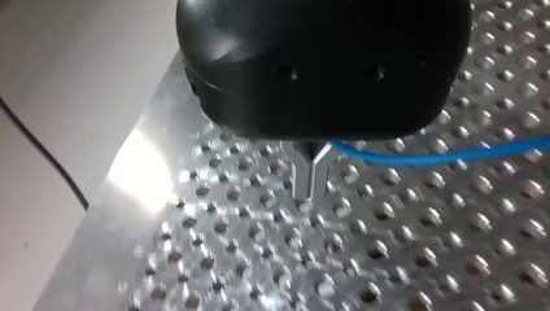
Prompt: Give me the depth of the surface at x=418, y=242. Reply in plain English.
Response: I'd say 7.0 in.

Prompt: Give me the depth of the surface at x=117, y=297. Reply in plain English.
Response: I'd say 8.1 in.

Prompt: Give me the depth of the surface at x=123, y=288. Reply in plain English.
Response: I'd say 8.2 in.

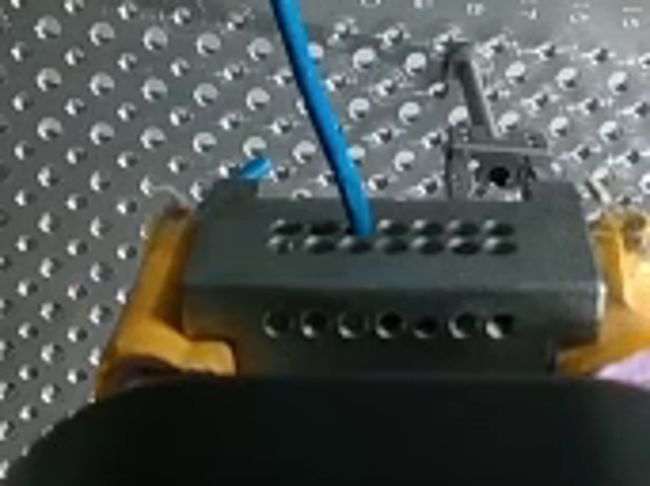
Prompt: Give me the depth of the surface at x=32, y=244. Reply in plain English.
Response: I'd say 19.7 in.

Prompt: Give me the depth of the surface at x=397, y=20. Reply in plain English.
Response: I'd say 17.8 in.

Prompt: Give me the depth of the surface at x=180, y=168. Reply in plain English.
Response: I'd say 19.1 in.

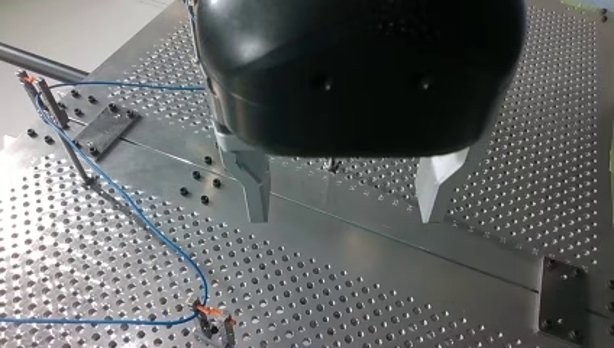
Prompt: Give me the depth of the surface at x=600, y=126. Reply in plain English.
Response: I'd say 27.5 in.

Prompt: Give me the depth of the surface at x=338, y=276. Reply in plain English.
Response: I'd say 20.2 in.

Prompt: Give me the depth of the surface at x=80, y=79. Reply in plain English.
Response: I'd say 28.8 in.

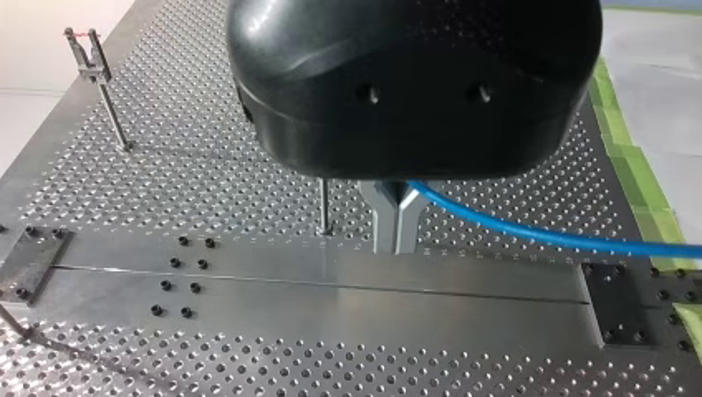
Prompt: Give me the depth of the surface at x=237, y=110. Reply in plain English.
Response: I'd say 29.2 in.

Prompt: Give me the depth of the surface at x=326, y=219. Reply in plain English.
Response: I'd say 23.0 in.

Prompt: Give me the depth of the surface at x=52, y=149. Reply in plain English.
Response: I'd say 26.4 in.

